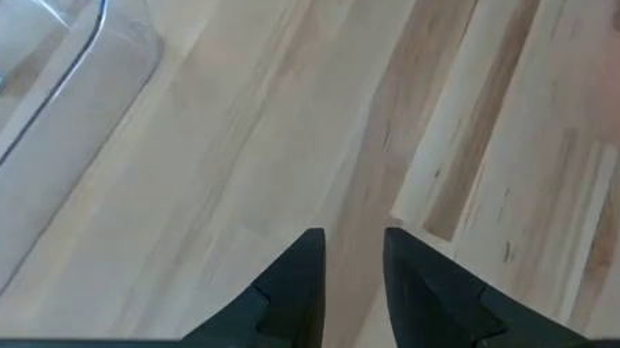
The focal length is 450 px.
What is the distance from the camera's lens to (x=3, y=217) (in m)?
0.30

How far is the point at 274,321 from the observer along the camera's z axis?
6.3 cm

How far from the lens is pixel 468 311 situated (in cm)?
6.6

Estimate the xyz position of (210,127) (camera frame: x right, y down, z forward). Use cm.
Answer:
(-6.9, -3.2, 31.5)

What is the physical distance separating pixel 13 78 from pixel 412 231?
0.30 metres

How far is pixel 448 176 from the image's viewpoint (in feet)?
1.01

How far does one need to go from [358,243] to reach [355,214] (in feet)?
0.06

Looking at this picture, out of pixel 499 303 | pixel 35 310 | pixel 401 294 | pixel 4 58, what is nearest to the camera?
pixel 499 303

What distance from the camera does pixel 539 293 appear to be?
0.950ft

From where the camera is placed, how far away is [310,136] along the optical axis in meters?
0.31

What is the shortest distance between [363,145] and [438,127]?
55 millimetres

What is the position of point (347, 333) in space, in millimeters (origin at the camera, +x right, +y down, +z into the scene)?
(24, 101, 283)

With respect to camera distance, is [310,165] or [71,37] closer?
[310,165]

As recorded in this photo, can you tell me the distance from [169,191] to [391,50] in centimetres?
18.9

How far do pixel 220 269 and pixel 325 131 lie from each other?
0.12 meters

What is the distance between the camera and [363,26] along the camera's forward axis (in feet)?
1.10

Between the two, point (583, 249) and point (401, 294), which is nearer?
point (401, 294)

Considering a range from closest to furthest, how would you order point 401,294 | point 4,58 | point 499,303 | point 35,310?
point 499,303 → point 401,294 → point 35,310 → point 4,58

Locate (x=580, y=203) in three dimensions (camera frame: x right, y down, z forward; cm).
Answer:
(18.7, 2.1, 30.4)

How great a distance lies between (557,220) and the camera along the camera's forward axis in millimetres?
302

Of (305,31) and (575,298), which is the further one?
(305,31)

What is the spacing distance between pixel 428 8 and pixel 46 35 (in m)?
0.29

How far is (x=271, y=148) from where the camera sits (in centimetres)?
31.2
